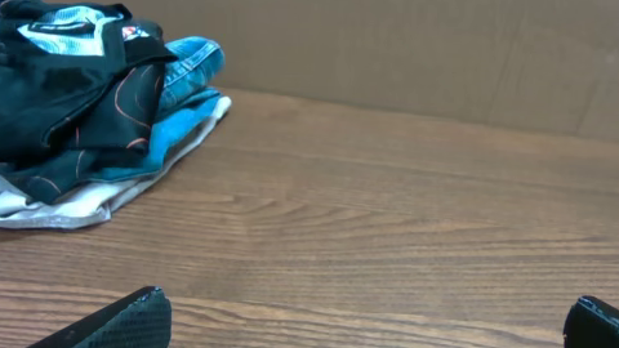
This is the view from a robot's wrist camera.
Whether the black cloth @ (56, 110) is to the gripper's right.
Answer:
No
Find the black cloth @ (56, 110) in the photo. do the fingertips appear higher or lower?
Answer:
Lower
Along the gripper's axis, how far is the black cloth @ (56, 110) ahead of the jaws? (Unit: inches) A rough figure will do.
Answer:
About 9 inches
